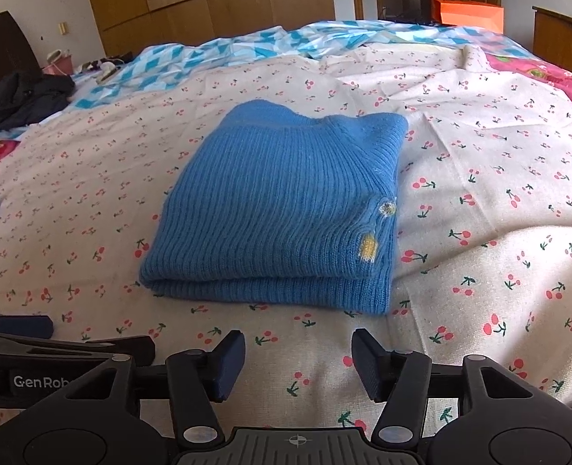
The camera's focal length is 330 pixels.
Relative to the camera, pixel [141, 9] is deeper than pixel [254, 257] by 1617 mm.
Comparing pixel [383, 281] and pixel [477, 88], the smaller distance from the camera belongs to pixel [383, 281].
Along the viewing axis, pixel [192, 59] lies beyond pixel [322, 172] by 628 mm.
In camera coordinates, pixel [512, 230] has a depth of 202 mm.
